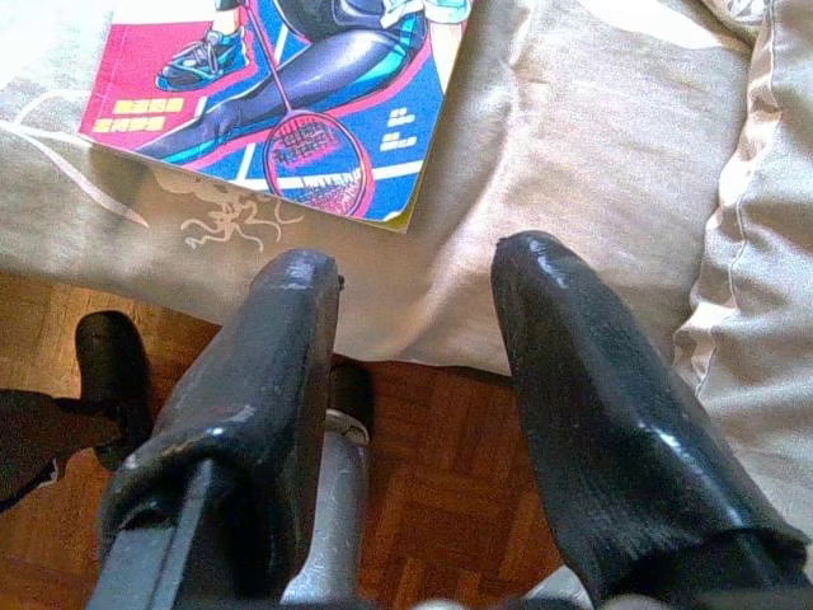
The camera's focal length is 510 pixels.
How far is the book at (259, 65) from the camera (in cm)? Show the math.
Physical span ≈ 15.1 cm
Edges: (112, 23), (438, 117)
Span in pixels = √((438 − 112)² + (117 − 23)²) = 339 px
Depth = focal length × physical span / span in pixels = 510 × 15.1 / 339 = 22.7 cm
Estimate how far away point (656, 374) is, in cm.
6.1
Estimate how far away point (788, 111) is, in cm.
18.8
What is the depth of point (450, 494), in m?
0.787
